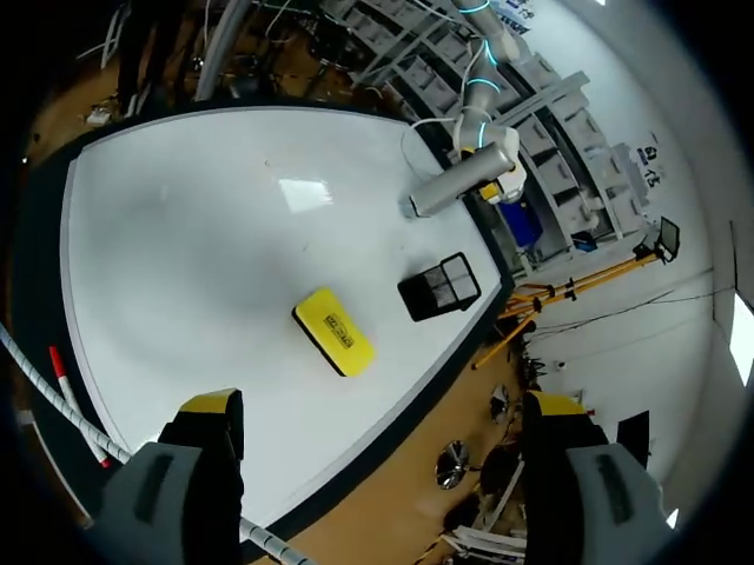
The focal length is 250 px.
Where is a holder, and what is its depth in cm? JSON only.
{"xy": [441, 285], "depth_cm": 35.0}
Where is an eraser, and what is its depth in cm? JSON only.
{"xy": [333, 331], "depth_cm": 28.7}
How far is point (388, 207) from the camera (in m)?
0.462
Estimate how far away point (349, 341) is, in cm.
29.5
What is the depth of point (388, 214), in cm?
45.5
